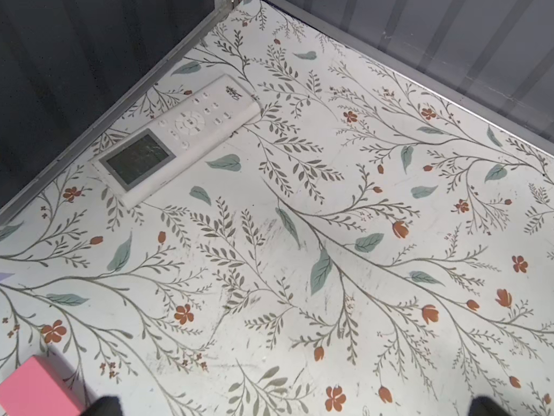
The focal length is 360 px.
If the pink block at (34, 396) were nudged slightly rightward in the image, would it get farther sideways from the white remote?
a) yes
b) no
Answer: b
Wedging a spacer between the pink block at (34, 396) and the white remote, should it be placed just right or left of the pink block at (34, 396) in the image?
a) left
b) right
Answer: b
After mirroring the image top-to-bottom, which would appear higher, the pink block at (34, 396) or the white remote?
a) the pink block
b) the white remote
Answer: a
